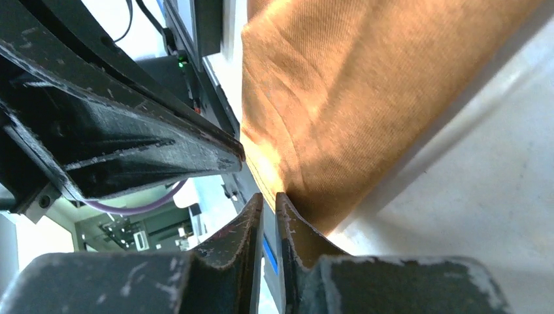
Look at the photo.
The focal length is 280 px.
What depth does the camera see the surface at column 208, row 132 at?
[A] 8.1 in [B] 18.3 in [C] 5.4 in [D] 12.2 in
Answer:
C
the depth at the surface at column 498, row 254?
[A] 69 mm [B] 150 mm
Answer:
A
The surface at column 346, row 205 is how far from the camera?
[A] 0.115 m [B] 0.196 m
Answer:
A
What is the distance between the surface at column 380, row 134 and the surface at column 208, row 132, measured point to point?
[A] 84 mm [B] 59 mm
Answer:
A
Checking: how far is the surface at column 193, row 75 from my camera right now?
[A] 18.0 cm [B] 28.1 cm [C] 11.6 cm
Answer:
B
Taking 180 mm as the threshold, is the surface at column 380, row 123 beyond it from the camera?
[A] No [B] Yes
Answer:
A
